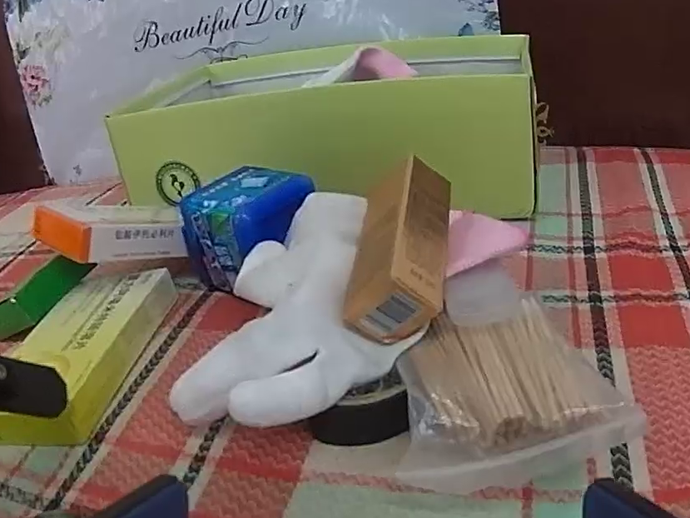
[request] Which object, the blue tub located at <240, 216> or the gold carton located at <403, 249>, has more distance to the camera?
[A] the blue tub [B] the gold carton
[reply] [A]
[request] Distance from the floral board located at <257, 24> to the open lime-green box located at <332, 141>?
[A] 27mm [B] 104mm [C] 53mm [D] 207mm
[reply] [D]
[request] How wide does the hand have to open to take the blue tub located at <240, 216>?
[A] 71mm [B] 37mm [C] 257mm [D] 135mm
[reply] [A]
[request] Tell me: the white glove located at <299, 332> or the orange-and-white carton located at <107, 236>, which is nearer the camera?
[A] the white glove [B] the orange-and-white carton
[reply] [A]
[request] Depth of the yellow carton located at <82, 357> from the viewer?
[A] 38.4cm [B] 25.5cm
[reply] [B]
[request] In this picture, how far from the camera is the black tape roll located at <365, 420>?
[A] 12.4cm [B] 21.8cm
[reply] [B]
